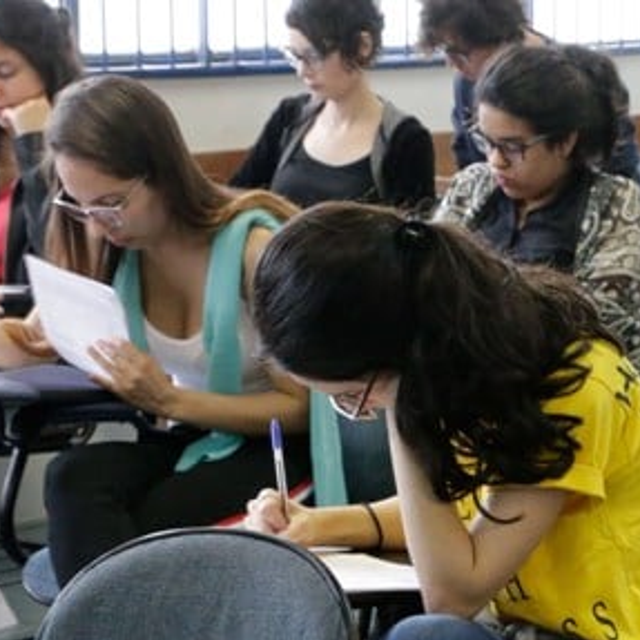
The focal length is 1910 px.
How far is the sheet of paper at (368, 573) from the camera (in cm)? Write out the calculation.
Endpoints: (318, 557), (418, 588)
Real span ≈ 13.0 cm
Apparent span = √((418 - 318)² + (588 - 557)²) = 105 px
Depth = focal length × real span / apparent span = 1910 × 13.0 / 105 = 236.5 cm
